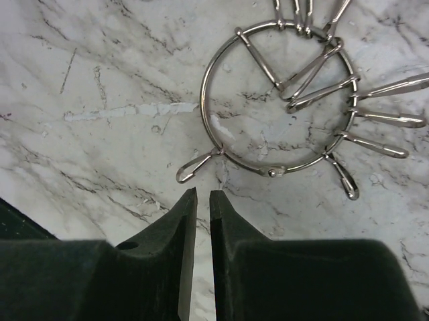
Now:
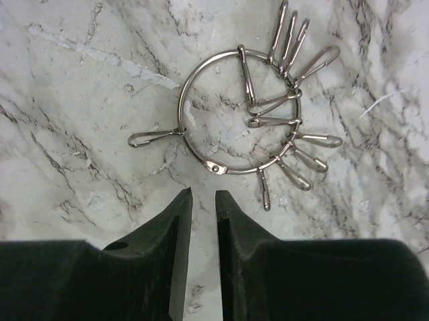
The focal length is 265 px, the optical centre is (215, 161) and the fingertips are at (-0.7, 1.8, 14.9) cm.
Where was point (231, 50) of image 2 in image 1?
[231, 38]
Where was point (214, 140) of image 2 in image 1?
[258, 142]
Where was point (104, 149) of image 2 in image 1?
[164, 189]
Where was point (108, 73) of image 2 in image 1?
[134, 124]
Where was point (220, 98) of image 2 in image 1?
[244, 96]
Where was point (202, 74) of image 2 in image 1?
[214, 81]
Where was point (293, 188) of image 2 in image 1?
[384, 159]
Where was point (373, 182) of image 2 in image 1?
out of view
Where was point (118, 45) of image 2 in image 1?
[128, 95]
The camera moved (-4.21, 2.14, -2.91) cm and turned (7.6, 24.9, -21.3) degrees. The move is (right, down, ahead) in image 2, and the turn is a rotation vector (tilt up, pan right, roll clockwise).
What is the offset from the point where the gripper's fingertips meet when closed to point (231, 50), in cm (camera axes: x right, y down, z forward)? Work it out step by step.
In image 1: (231, 38)
Lens distortion: small
Without the rotation = (231, 38) rotated by (-7.6, -24.9, 21.3) degrees = (154, 67)
Disparity in x = 154 - 231 = -77 px
Pixels from centre = 154 - 215 = -61 px
Depth = (focal length * move right - pixels from centre * move ahead) / disparity = (265 * (-4.21) - (-61) * (-2.91)) / (-77) = (-1115.65 - 177.51) / (-77) = -1293.16 / (-77) = 16.8 cm
Right of the camera = (x - centre x) * depth / focal length = (231 - 215) * 16.8 / 265 = 1.0 cm
Down from the camera = (y - centre y) * depth / focal length = (50 - 161) * 16.8 / 265 = -7.0 cm
Offset = (right, down, depth) - fingertips = (1.0, -7.0, 16.8) - (-0.7, 1.8, 14.9) = (1.7, -8.8, 1.9) cm
Would the fingertips close on that exact spot? no
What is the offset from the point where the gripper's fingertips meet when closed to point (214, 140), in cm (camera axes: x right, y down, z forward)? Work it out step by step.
In image 1: (258, 142)
Lens distortion: small
Without the rotation = (258, 142) rotated by (-7.6, -24.9, 21.3) degrees = (141, 172)
Disparity in x = 141 - 214 = -73 px
Pixels from centre = 141 - 215 = -74 px
Depth = (focal length * move right - pixels from centre * move ahead) / disparity = (265 * (-4.21) - (-74) * (-2.91)) / (-73) = (-1115.65 - 215.34) / (-73) = -1330.99 / (-73) = 18.2 cm
Right of the camera = (x - centre x) * depth / focal length = (214 - 215) * 18.2 / 265 = -0.1 cm
Down from the camera = (y - centre y) * depth / focal length = (140 - 161) * 18.2 / 265 = -1.4 cm
Offset = (right, down, depth) - fingertips = (-0.1, -1.4, 18.2) - (-0.7, 1.8, 14.9) = (0.6, -3.2, 3.3) cm
Would the fingertips close on that exact spot? no
